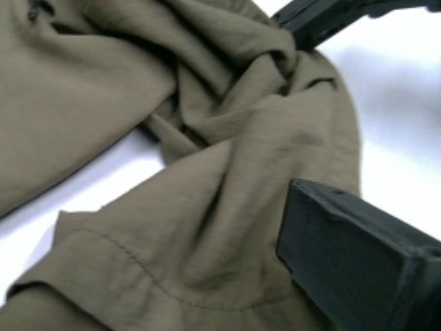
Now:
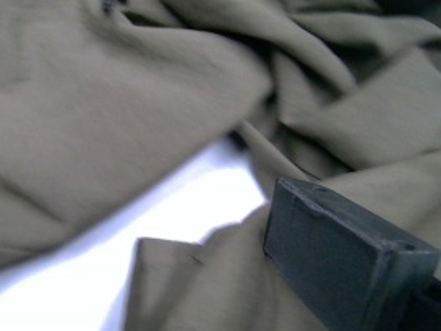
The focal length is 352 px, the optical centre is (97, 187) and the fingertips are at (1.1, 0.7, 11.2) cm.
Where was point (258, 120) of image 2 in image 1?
[167, 113]
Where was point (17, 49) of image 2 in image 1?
out of view
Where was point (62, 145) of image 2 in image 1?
out of view
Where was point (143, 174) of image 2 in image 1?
[61, 161]
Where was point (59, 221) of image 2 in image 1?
out of view
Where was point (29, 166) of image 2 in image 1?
out of view
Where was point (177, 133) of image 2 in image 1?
[92, 125]
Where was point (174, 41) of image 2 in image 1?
[92, 47]
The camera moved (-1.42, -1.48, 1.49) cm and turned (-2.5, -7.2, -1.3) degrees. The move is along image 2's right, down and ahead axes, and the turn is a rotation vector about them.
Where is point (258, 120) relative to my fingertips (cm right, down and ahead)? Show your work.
In image 1: (167, 113)
Lens distortion: small
Corrected for the turn = (167, 113) rotated by (2.5, 7.2, 1.3) degrees = (217, 96)
Shift in x = 217 - 258 = -41 px
Pixels from centre = 217 - 97 = 120 px
Depth = (focal length × move right - pixels from centre × move ahead) / shift = (352 × (-1.42) - 120 × 1.49) / (-41) = (-499.84 - 178.8) / (-41) = -678.64 / (-41) = 16.6 cm
Right of the camera = (x - centre x) × depth / focal length = (258 - 97) × 16.6 / 352 = 7.6 cm
Down from the camera = (y - centre y) × depth / focal length = (120 - 187) × 16.6 / 352 = -3.2 cm
From the fingertips = (right, down, depth) - fingertips = (7.6, -3.2, 16.6) - (1.1, 0.7, 11.2) = (6.5, -3.9, 5.4) cm
Between the fingers? no
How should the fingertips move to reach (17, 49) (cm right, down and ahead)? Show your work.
In image 1: out of view, so can't triangulate
Estimated depth ≈ 17.0 cm
Right of the camera = (x - centre x) × depth / focal length = (17 - 97) × 17.0 / 352 = -3.9 cm
Down from the camera = (y - centre y) × depth / focal length = (49 - 187) × 17.0 / 352 = -6.7 cm
From the fingertips = (right, down, depth) - fingertips = (-3.9, -6.7, 17.0) - (1.1, 0.7, 11.2) = (-5.0, -7.4, 5.8) cm
Between the fingers? no
